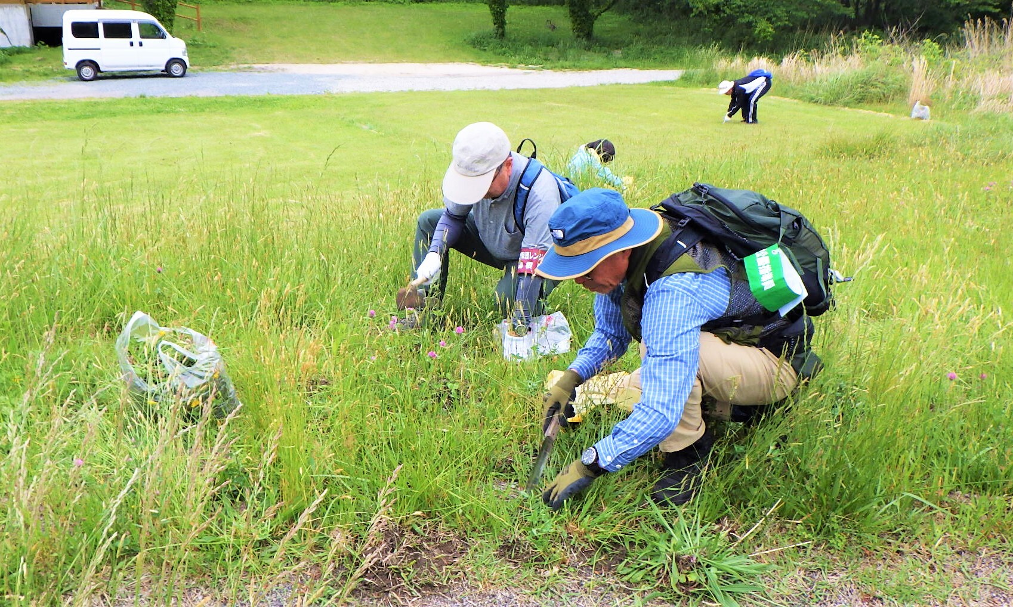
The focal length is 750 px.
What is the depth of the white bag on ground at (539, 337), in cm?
351.4
